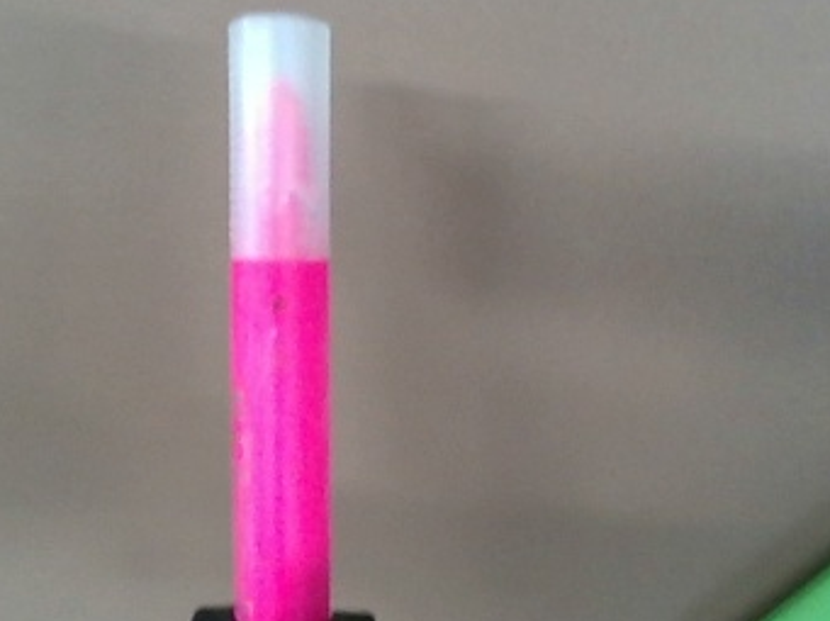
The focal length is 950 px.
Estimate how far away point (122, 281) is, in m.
0.22
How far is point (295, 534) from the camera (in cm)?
14.2
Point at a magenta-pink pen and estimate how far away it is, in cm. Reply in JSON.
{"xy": [278, 57], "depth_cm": 13.9}
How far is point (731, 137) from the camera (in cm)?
20.1
